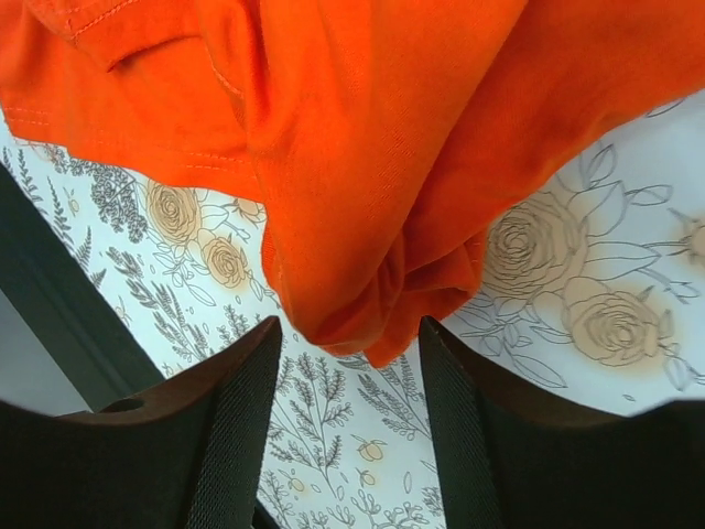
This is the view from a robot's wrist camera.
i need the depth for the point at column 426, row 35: 0.097 meters
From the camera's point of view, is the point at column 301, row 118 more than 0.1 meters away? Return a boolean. true
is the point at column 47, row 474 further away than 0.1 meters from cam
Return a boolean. false
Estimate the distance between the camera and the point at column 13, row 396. 0.441 meters
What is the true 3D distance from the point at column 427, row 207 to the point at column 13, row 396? 0.507 meters
